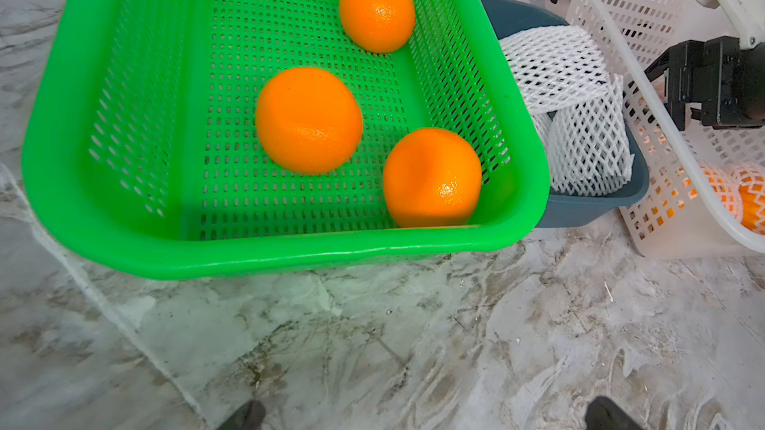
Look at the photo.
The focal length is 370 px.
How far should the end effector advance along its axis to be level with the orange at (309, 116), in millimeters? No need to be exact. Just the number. 185
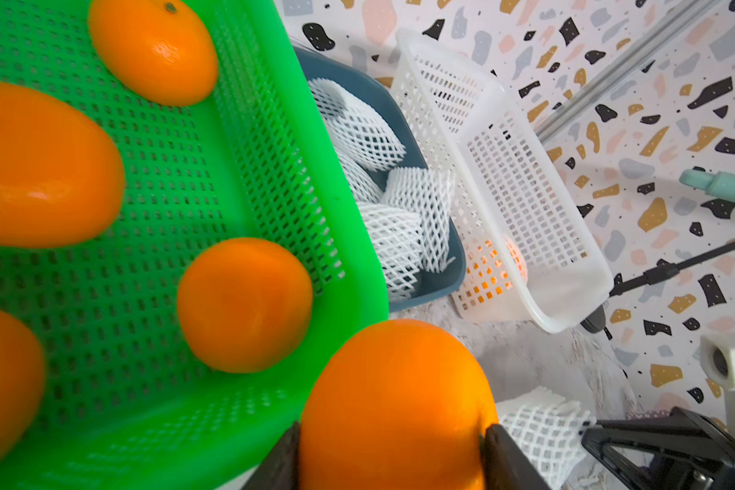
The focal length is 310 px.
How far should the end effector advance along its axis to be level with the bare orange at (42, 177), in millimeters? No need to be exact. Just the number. 78
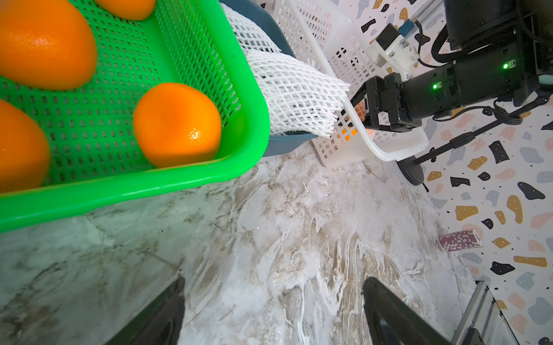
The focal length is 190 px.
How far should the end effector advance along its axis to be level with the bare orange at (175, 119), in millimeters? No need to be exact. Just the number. 93
